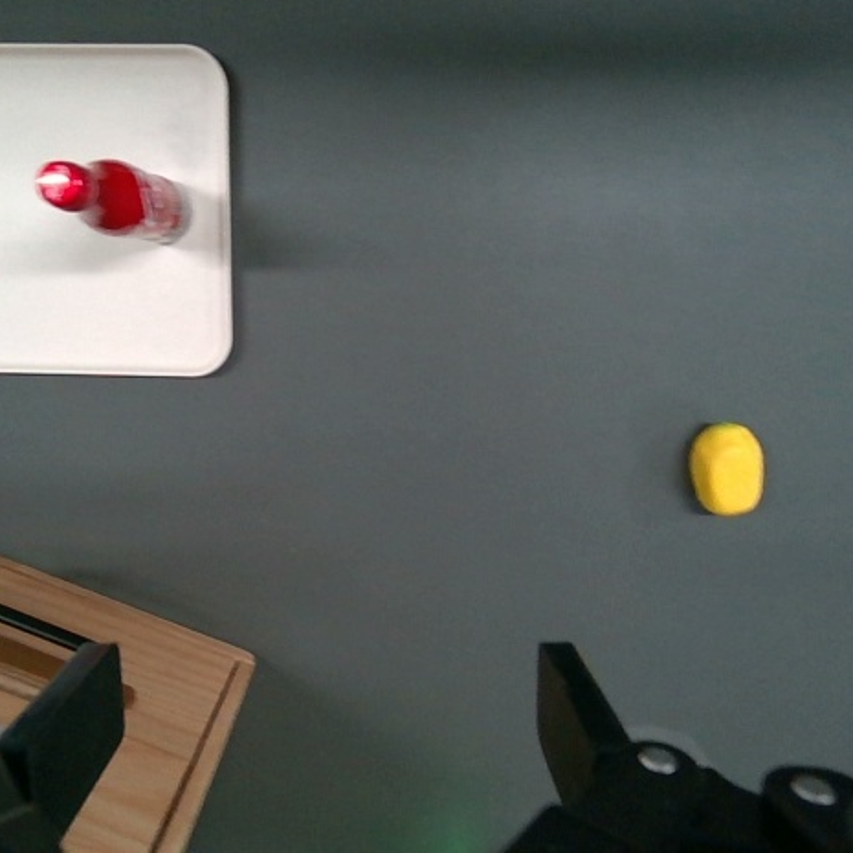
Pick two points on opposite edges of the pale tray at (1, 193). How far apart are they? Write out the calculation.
Actual span ≈ 26.9 cm
Opposite edges: (0, 374), (2, 45)
Apparent span = √((2 − 0)² + (374 − 45)²) = 329 px
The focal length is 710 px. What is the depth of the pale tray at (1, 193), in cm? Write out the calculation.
Depth = focal length × actual span / apparent span = 710 × 26.9 / 329 = 58.1 cm
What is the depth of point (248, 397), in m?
0.614
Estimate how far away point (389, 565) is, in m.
0.640
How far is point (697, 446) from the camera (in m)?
0.595
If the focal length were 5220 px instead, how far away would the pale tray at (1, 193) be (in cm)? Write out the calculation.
Depth = focal length × actual span / apparent span = 5220 × 26.9 / 329 = 426.8 cm
